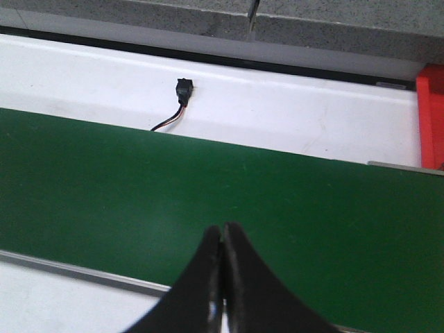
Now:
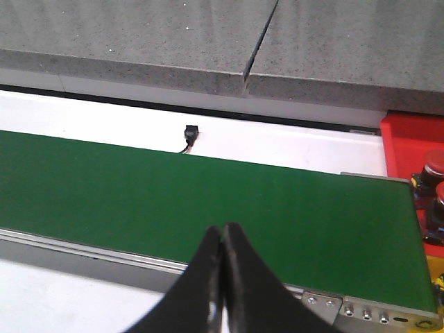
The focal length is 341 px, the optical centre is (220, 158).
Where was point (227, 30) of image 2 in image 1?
out of view
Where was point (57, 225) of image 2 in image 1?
[27, 235]
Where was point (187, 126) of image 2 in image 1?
[179, 80]
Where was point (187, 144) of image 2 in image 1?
[180, 105]
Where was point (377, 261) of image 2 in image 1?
[408, 288]
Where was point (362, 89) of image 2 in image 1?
[401, 38]
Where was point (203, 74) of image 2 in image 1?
[197, 14]
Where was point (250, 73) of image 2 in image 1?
[258, 14]
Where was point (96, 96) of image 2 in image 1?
[66, 35]
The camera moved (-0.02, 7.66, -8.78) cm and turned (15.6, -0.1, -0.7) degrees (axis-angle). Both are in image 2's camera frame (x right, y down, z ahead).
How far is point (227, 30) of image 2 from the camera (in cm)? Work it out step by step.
In image 1: out of view, so can't triangulate
Estimated depth ~ 65.0 cm
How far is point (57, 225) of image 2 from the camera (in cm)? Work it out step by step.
In image 1: (27, 235)
Lens distortion: small
Without the rotation = (27, 235) rotated by (-15.6, 0.1, 0.7) degrees = (6, 339)
Shift in y = 339 - 225 = 114 px
Pixels from centre = 339 - 158 = 181 px
Depth = (focal length * move down - pixels from centre * move ahead) / shift = (341 * 7.66 - 181 * (-8.78)) / 114 = (2612.06 - (-1589.18)) / 114 = 4201.24 / 114 = 36.9 cm
